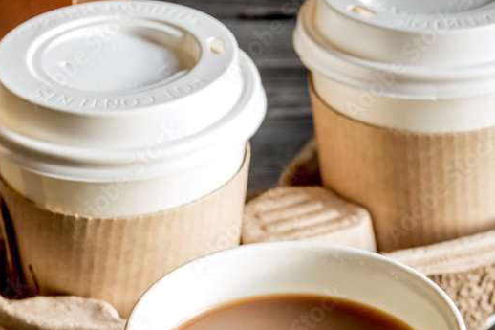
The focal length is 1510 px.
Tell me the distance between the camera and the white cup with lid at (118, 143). about 18.9 inches
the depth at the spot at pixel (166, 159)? about 18.9 inches
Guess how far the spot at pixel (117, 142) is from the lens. about 18.9 inches
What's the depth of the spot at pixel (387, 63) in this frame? about 19.9 inches
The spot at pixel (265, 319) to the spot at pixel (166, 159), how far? about 3.1 inches
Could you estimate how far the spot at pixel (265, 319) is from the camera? about 16.9 inches
